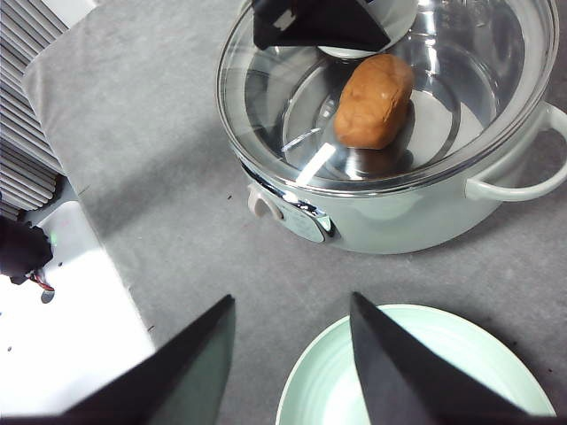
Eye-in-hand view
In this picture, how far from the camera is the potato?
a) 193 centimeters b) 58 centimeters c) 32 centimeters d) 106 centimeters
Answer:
c
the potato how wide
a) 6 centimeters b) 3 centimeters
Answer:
a
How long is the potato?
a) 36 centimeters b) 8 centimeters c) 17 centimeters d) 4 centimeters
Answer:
b
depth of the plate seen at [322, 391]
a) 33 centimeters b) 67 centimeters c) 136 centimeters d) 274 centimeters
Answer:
a
